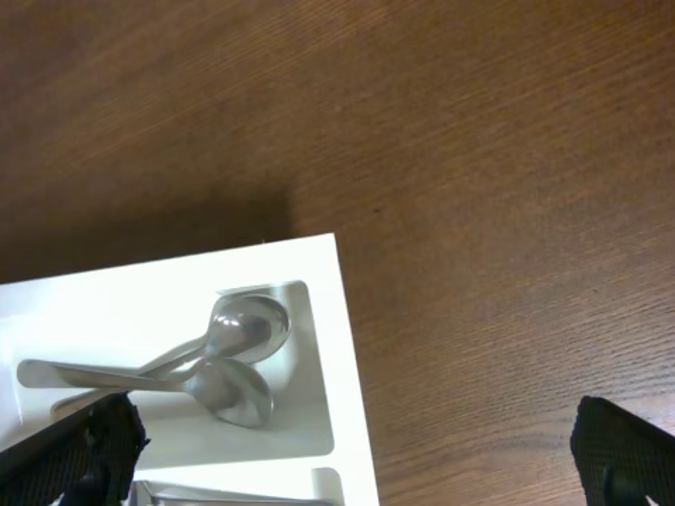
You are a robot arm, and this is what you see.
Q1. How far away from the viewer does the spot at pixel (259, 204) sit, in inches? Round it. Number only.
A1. 11

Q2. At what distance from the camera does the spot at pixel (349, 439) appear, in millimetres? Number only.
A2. 234

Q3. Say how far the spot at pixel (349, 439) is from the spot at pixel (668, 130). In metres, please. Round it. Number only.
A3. 0.24

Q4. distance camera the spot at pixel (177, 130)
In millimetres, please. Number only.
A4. 296

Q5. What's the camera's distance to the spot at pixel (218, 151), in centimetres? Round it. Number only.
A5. 29

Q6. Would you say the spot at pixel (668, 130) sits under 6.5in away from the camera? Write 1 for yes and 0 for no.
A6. 0

